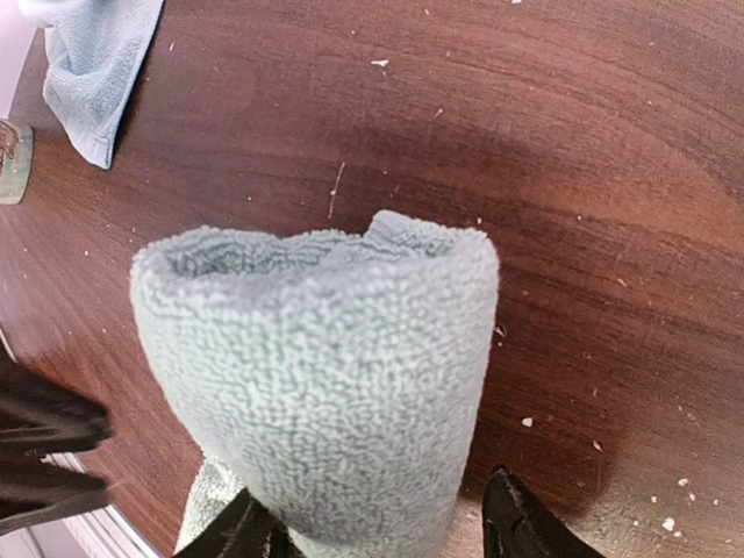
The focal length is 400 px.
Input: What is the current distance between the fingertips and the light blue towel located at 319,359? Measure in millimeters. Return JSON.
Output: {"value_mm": 62}
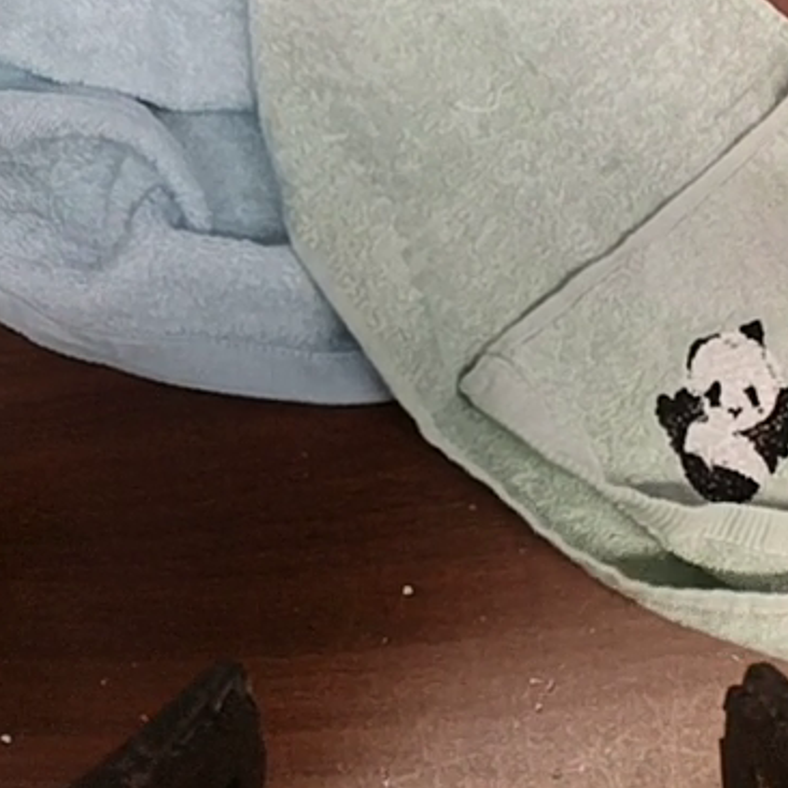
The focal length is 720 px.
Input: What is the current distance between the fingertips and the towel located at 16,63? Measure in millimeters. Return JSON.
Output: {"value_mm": 240}
